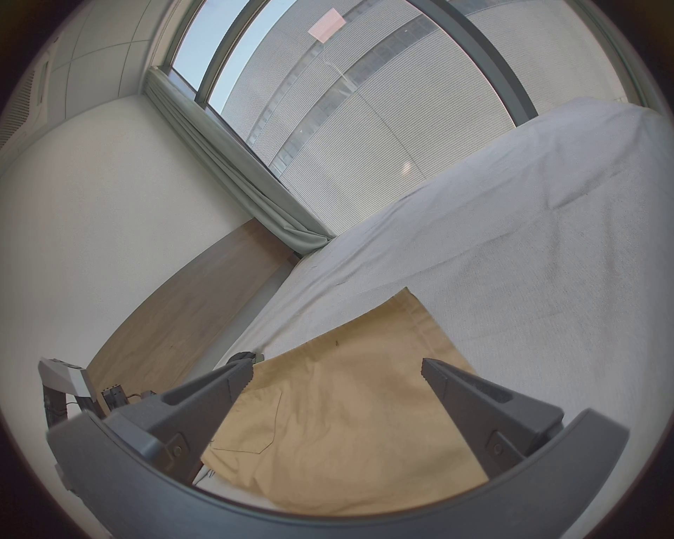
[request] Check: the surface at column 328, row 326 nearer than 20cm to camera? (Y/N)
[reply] N.
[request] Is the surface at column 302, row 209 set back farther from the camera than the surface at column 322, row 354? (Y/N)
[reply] Y.
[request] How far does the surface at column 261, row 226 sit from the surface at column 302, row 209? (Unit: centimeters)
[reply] approx 35.6cm
